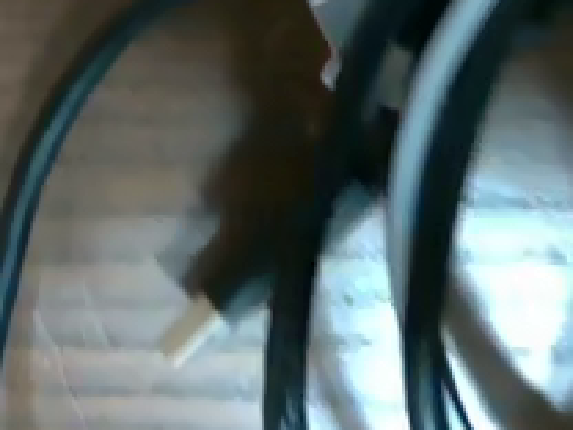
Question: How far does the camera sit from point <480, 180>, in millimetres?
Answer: Roughly 122 mm.

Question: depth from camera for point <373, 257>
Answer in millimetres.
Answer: Roughly 128 mm.

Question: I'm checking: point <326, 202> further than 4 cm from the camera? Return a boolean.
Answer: True

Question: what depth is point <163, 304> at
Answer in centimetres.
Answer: Roughly 13.3 cm.

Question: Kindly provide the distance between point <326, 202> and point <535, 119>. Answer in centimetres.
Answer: Roughly 3.4 cm.

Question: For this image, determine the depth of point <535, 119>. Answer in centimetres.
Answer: Roughly 11.8 cm.

